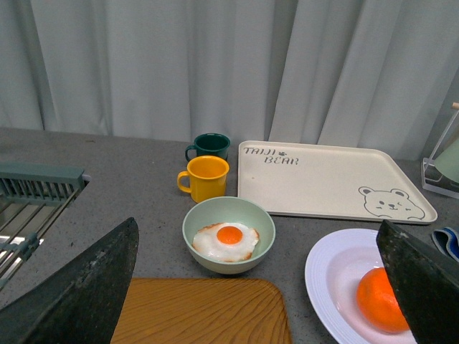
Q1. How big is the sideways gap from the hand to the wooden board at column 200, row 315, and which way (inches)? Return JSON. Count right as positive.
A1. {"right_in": -1.7}

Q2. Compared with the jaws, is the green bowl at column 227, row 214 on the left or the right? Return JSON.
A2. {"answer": "left"}

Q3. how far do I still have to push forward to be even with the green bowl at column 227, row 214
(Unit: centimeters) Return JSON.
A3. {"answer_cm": 29.6}

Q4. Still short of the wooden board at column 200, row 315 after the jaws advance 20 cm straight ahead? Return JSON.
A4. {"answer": false}

